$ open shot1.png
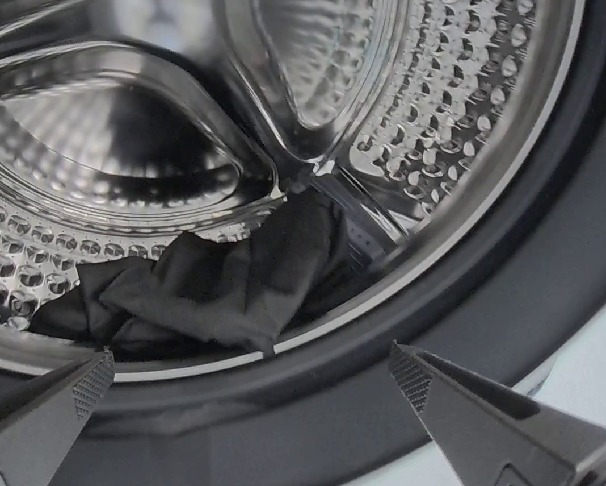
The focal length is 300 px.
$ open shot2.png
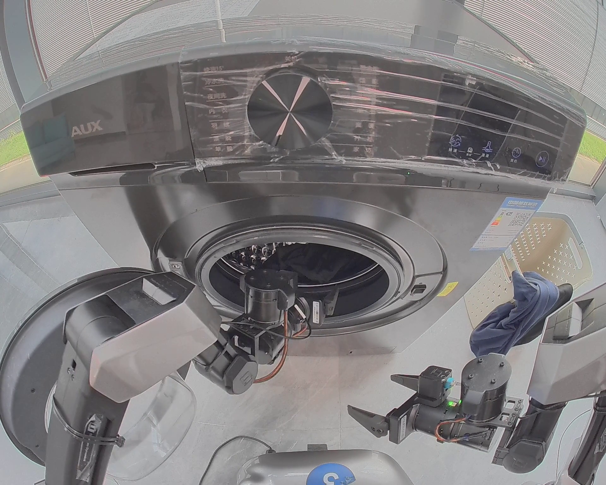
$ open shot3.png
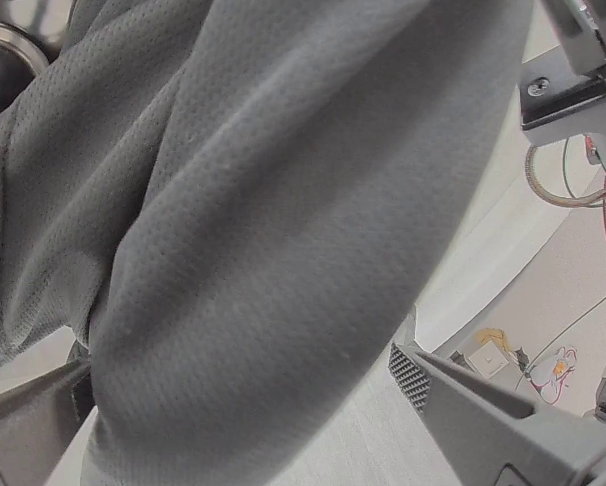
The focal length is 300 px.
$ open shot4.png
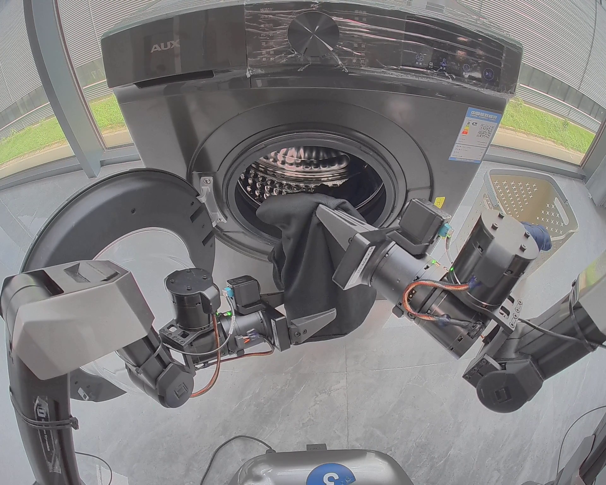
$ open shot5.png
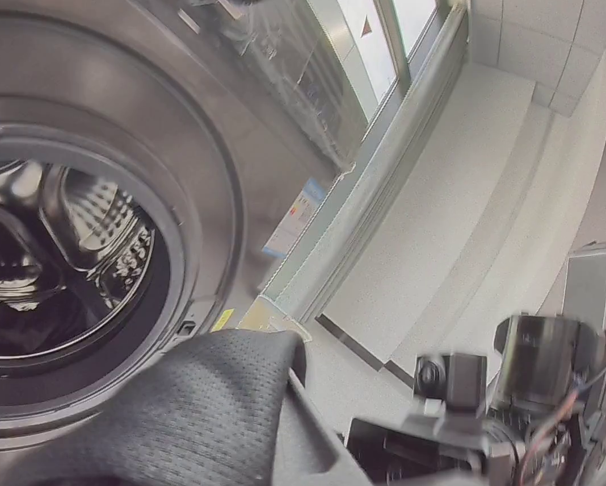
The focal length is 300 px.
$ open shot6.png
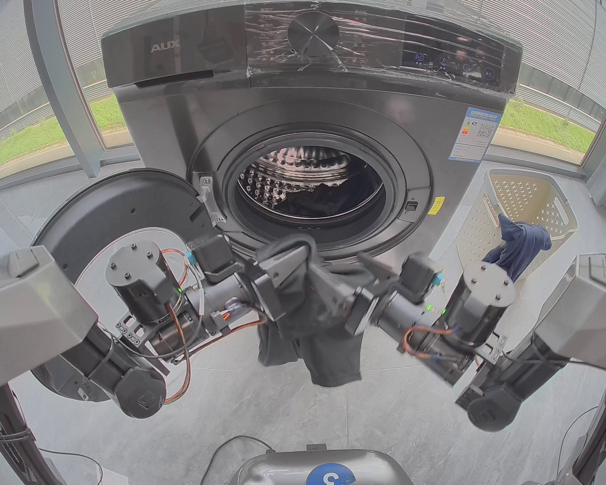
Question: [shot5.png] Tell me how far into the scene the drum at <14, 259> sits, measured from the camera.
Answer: Roughly 371 millimeters from the viewpoint.

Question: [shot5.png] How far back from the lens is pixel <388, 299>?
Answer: Depth: 2361 millimeters.

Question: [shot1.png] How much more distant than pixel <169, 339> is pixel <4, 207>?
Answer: Roughly 46 millimeters farther from the camera.

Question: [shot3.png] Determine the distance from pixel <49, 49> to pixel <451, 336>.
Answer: I'd say 2076 millimeters.

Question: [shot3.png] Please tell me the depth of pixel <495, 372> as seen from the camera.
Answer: Its depth is about 2166 millimeters.

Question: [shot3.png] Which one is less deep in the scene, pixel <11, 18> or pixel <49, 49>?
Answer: Should be pixel <11, 18>.

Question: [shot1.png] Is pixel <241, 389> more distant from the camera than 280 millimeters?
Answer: No

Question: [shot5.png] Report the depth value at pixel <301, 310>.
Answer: I'd say 2113 millimeters.

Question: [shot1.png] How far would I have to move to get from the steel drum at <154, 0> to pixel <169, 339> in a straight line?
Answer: Around 230 millimeters.

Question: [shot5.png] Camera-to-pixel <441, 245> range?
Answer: Estimated at 2358 millimeters.

